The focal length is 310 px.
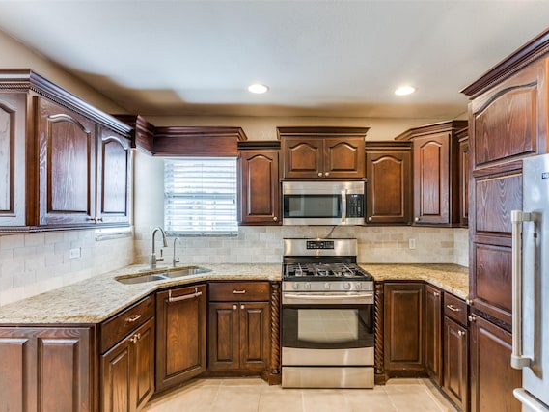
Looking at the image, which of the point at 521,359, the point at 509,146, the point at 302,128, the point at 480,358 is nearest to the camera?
the point at 521,359

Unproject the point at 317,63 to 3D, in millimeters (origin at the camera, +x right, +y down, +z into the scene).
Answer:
(315, -1030, 2193)

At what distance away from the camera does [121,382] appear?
1939mm

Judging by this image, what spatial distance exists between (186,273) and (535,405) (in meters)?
2.80

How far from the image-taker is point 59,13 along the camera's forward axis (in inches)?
67.7

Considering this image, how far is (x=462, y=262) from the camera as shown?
3.14 m

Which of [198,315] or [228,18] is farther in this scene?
[198,315]

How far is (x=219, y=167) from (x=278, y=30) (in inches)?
71.8

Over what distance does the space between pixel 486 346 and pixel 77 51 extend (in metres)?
3.17

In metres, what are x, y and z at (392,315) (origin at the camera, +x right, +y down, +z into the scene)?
(1.05, 0.97, 2.67)

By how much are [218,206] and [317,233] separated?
1142mm

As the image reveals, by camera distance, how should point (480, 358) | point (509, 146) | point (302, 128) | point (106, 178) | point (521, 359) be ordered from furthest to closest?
point (302, 128) > point (106, 178) > point (480, 358) > point (509, 146) > point (521, 359)

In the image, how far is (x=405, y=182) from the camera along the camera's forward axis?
3.09 m

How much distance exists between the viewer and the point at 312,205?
303 cm

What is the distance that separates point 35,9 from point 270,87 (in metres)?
1.57

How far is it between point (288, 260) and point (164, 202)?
151 centimetres

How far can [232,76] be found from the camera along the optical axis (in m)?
2.45

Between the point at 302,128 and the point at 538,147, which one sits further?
the point at 302,128

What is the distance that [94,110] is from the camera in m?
2.15

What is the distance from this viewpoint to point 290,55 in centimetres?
209

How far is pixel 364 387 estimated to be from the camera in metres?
2.60

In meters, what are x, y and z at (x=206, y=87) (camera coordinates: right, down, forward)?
(-0.58, -1.03, 2.67)

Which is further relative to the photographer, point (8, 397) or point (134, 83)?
point (134, 83)
